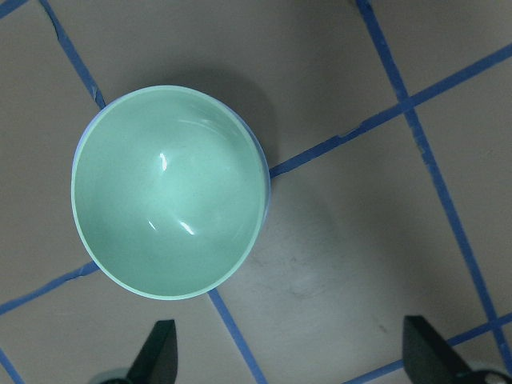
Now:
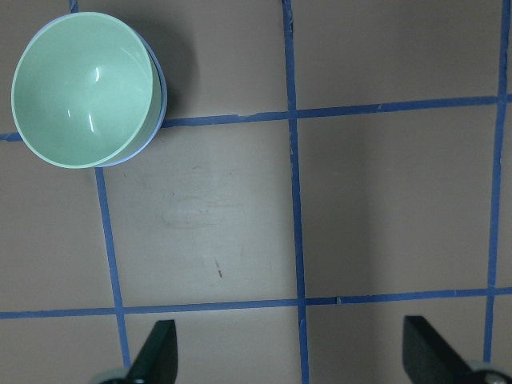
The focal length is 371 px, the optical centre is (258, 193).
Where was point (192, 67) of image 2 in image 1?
[262, 103]
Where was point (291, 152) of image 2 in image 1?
[421, 152]
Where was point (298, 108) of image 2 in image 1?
[410, 94]
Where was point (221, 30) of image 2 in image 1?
[280, 42]
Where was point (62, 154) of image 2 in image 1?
[165, 277]
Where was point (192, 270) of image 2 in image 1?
[350, 337]
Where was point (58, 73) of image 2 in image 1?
[115, 178]
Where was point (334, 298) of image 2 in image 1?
out of view
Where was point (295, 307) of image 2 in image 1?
[488, 333]
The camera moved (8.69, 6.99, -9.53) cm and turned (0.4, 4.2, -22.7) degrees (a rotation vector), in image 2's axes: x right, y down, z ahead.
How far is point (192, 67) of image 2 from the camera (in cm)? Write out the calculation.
Same point in image 1: (262, 103)
Lens distortion: small
Corrected for the turn = (262, 103) rotated by (-0.4, -4.2, 22.7) degrees = (269, 109)
Shift in x = 269 - 192 = 77 px
Pixels from centre = 269 - 258 = 11 px
Depth = (focal length × move right - pixels from centre × move ahead) / shift = (371 × 8.69 - 11 × (-9.53)) / 77 = (3223.99 - (-104.83)) / 77 = 3328.82 / 77 = 43.2 cm
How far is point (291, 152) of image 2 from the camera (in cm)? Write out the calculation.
Same point in image 1: (421, 152)
Lens distortion: small
Corrected for the turn = (421, 152) rotated by (-0.4, -4.2, 22.7) degrees = (393, 215)
Shift in x = 393 - 291 = 102 px
Pixels from centre = 393 - 258 = 135 px
Depth = (focal length × move right - pixels from centre × move ahead) / shift = (371 × 8.69 - 135 × (-9.53)) / 102 = (3223.99 - (-1286.55)) / 102 = 4510.54 / 102 = 44.2 cm
